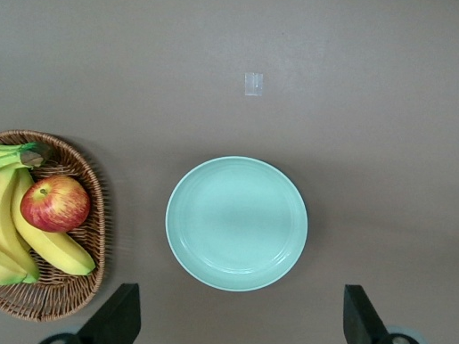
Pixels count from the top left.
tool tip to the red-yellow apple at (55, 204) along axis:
0.267 metres
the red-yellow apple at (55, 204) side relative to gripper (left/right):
left
